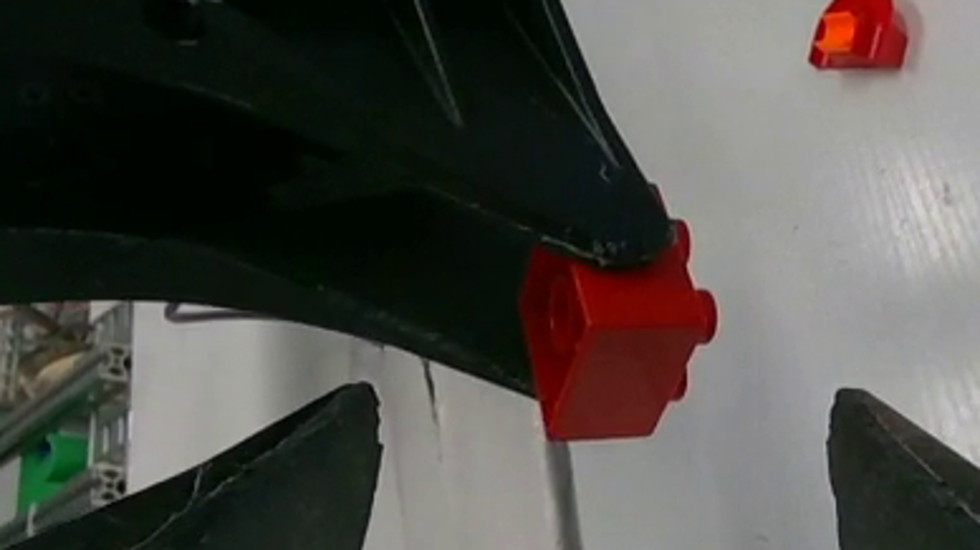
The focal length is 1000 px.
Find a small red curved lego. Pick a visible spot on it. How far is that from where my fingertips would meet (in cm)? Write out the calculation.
Where the fingertips would meet: pixel (600, 408), depth ≈ 14.9 cm
Small red curved lego: pixel (860, 36), depth ≈ 46.4 cm
Forward = object depth - fingertip depth = 46.4 - 14.9 = 31.5 cm
Right of the fingertips ≈ 11.0 cm
Down from the fingertips ≈ -13.5 cm
Straight-line distance = √(forward² + right² + down²) = √(31.5² + 11.0² + (-13.5)²) = 36.0 cm
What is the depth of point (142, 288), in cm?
18.8
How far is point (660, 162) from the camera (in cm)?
55.4
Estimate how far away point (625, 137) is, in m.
0.578
